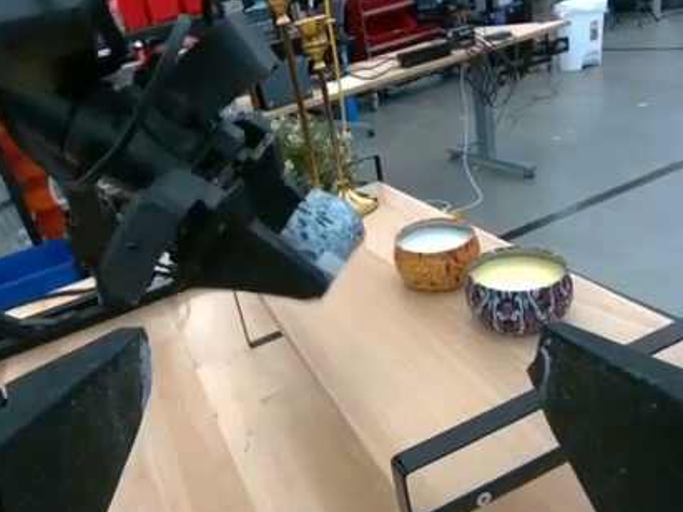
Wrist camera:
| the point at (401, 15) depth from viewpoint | 5.256 metres |
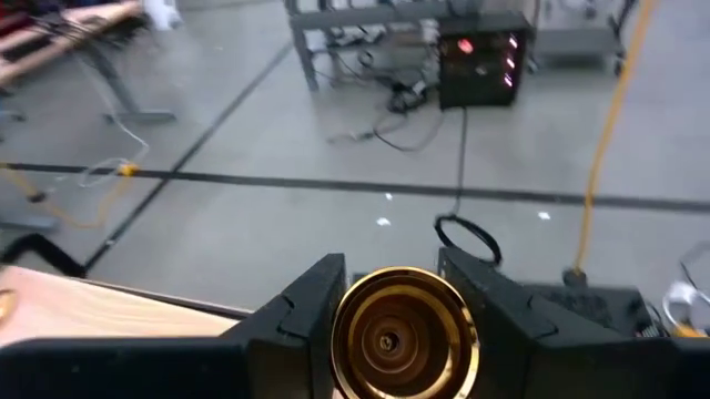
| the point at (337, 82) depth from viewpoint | 2.838 metres |
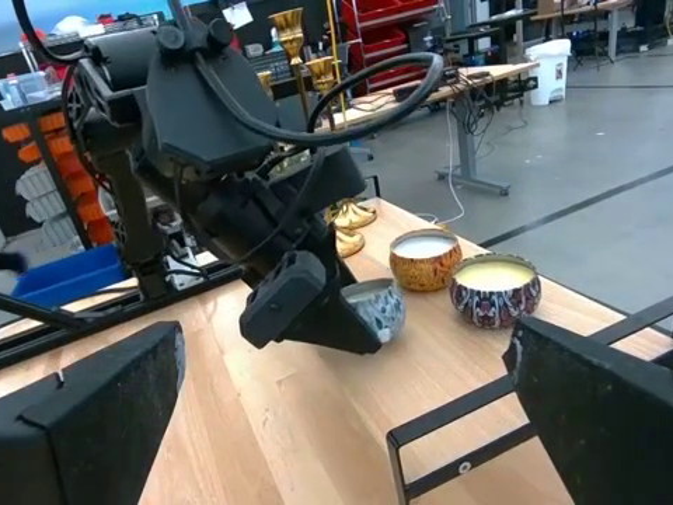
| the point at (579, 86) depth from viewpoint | 5.548 metres |
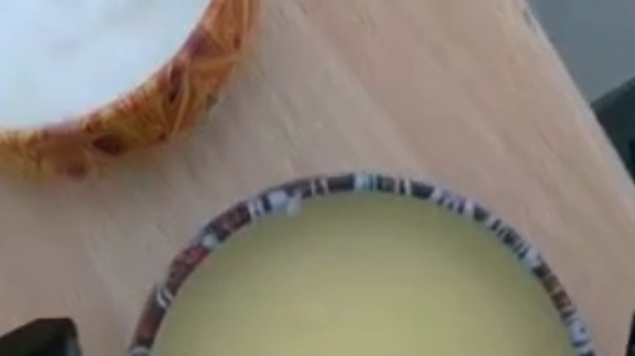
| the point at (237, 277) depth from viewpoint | 0.098 metres |
